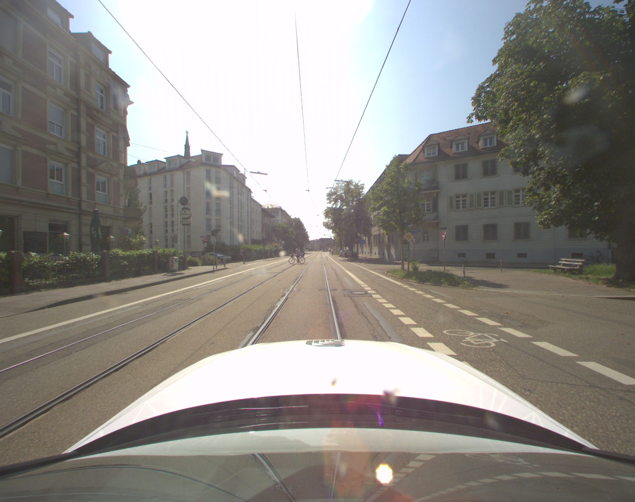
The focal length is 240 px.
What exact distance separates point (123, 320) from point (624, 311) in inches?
468

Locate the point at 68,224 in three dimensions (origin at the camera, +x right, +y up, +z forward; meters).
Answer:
(-16.93, 1.64, 15.86)

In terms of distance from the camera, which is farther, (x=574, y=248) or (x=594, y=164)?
(x=574, y=248)

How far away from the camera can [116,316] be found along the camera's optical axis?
567cm

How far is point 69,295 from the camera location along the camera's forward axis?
825 centimetres

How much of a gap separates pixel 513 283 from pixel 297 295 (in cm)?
932

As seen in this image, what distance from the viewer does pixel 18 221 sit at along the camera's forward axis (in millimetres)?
13289

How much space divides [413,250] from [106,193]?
2910 cm

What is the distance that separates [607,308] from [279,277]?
1203cm

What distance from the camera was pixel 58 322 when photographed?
17.6 ft

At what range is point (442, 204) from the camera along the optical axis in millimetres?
26141

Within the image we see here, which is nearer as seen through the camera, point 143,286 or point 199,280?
point 143,286

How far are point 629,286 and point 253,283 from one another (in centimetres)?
1435

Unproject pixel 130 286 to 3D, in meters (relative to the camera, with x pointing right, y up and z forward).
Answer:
(-8.32, -1.60, 10.31)

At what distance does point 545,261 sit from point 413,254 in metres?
11.6

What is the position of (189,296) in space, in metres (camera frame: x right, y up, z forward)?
(-4.51, -1.57, 8.11)

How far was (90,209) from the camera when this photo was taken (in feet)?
56.1

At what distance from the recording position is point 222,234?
132ft

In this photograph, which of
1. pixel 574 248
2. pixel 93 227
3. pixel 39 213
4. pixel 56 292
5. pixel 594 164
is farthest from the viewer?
pixel 574 248

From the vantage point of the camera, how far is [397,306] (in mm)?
6264

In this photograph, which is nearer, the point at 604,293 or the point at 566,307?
the point at 566,307

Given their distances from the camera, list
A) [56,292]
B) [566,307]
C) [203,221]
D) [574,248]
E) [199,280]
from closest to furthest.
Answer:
[566,307] → [56,292] → [199,280] → [574,248] → [203,221]

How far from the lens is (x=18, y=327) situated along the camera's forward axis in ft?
16.4
